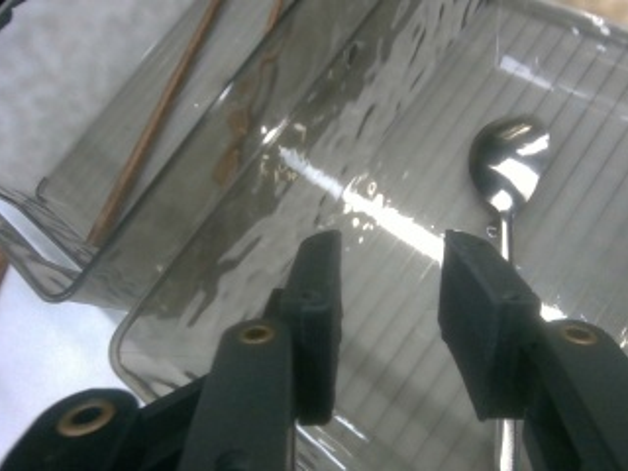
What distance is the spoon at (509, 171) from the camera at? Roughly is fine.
20 cm.

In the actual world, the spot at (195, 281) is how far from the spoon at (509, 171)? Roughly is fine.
15 cm.

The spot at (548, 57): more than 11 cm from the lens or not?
Yes.

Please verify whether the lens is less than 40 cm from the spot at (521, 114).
Yes.

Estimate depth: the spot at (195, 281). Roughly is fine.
17 cm.

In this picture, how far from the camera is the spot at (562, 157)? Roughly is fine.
20 cm.

